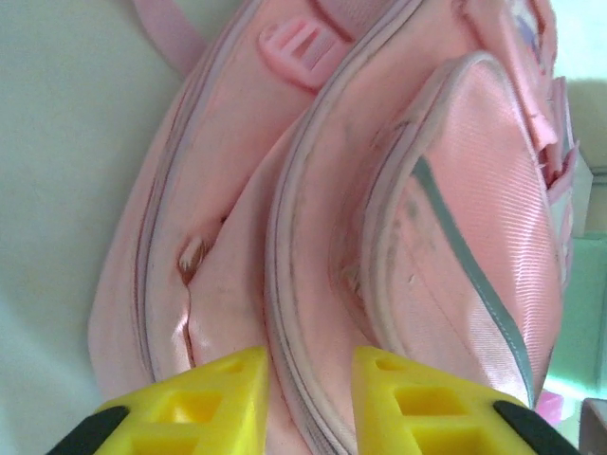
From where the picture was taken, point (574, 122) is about 62 centimetres away.
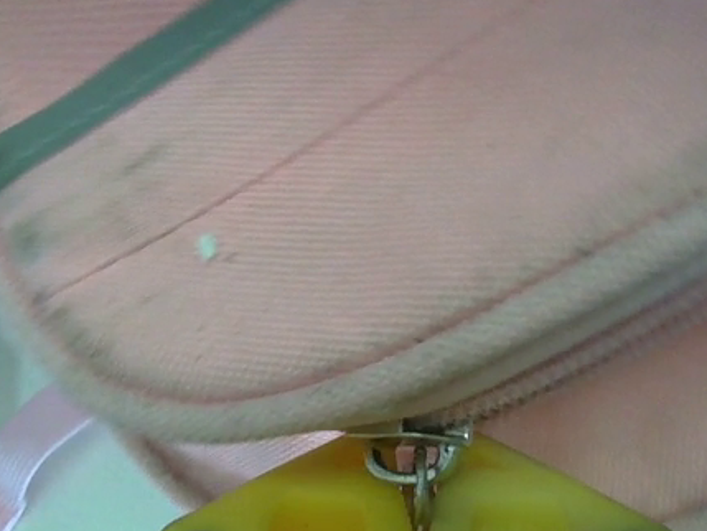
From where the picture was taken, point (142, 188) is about 10 centimetres away.
